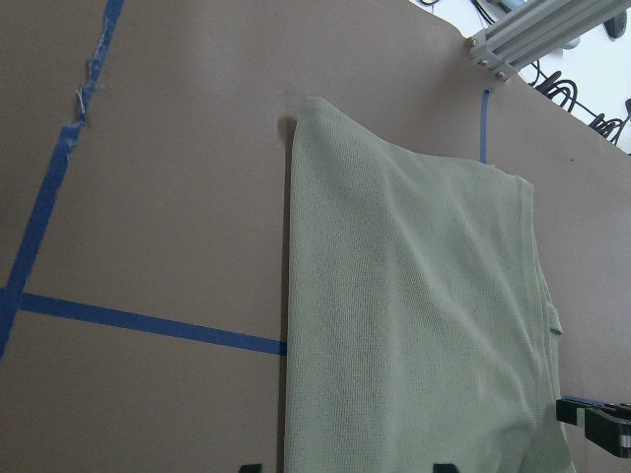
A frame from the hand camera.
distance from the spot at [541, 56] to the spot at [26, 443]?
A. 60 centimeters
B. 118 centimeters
A
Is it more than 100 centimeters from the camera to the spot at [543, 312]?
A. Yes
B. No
B
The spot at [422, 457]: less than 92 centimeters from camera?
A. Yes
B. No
A
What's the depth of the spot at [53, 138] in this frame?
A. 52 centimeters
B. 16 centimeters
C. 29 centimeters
C
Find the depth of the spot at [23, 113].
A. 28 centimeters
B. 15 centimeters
A
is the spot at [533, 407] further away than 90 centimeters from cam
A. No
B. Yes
A
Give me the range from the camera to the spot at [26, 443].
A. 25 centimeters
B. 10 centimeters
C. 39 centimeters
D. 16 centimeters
A
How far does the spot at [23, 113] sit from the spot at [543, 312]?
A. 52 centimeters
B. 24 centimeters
A
